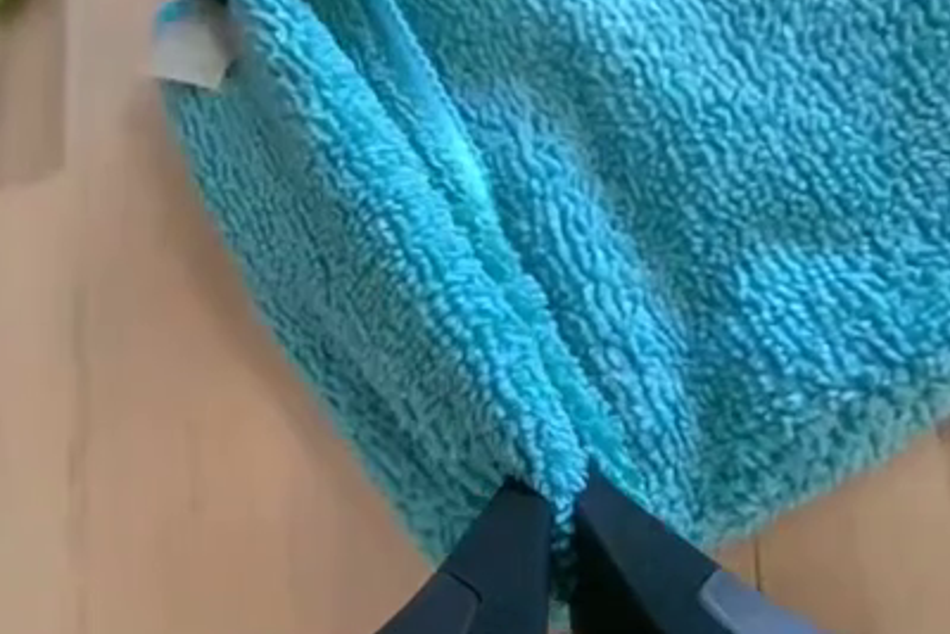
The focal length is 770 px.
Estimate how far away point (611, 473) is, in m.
0.11
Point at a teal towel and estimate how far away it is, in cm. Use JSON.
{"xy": [673, 205], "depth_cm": 12.6}
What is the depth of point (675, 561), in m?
0.08
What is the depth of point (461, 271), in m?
0.12
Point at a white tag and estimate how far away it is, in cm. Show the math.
Location: (193, 39)
Edge pixels: (186, 84), (204, 1)
Span in the image = sqrt((204 - 186)**2 + (84 - 1)**2) = 85 px
Real span ~ 1.8 cm
Distance from the camera = focal length * real span / span in the image = 770 * 1.8 / 85 = 16.3 cm
